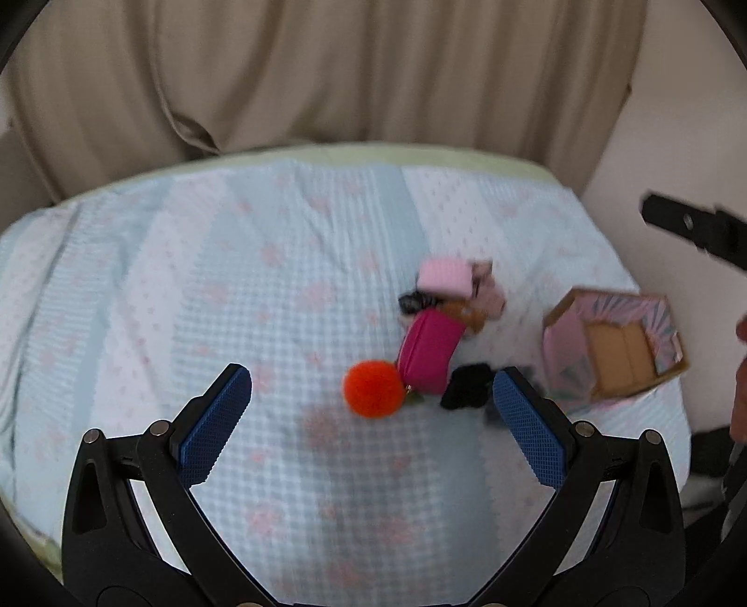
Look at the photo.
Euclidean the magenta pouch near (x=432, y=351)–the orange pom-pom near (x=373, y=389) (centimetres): 8.1
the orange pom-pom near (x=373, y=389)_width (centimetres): 6.8
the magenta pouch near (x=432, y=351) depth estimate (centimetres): 32.9
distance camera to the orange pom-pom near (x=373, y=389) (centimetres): 30.9
